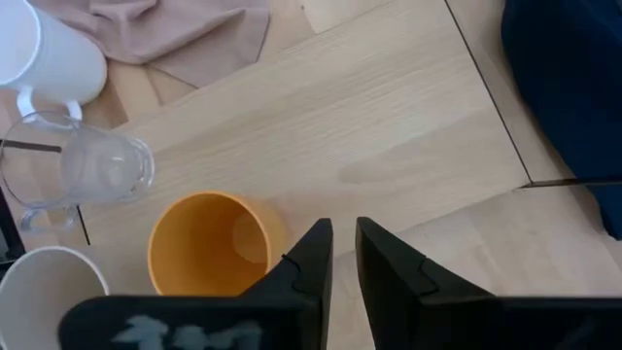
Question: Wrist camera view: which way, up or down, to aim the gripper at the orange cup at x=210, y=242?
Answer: Down

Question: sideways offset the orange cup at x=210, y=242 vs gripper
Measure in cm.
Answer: Left 9.4 cm

